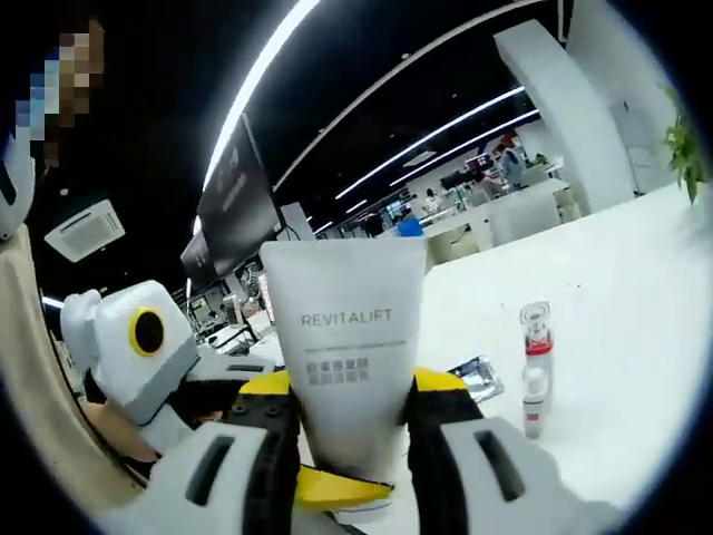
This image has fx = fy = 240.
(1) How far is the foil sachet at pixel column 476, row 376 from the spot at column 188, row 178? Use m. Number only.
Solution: 3.1
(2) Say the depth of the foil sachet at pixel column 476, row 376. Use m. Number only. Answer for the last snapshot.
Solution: 0.4
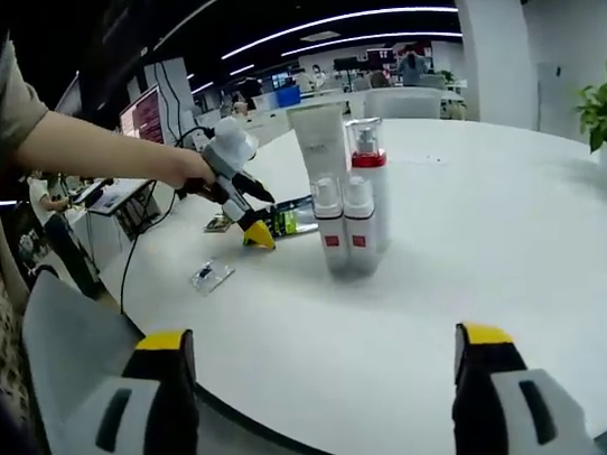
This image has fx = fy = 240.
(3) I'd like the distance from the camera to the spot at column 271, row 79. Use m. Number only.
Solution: 4.8
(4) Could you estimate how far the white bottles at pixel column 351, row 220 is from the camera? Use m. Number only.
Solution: 0.2
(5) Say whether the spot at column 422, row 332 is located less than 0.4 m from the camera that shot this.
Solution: Yes
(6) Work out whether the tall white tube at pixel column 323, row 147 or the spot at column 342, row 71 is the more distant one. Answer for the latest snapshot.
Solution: spot at column 342, row 71
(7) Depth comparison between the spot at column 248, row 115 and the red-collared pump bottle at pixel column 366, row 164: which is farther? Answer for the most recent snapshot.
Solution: spot at column 248, row 115
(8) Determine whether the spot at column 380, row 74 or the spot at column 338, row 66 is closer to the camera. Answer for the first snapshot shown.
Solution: spot at column 338, row 66
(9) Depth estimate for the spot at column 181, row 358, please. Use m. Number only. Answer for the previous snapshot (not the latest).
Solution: 0.1
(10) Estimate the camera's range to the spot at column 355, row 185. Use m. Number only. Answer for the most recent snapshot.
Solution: 0.2
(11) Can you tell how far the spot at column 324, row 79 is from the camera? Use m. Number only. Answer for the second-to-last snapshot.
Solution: 1.9
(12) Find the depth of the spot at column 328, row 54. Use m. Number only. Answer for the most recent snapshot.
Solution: 4.7
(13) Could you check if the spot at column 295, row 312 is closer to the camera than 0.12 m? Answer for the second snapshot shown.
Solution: No
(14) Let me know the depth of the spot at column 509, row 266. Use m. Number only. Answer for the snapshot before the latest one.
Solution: 0.7
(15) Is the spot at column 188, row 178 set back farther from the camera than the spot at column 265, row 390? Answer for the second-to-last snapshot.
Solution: Yes
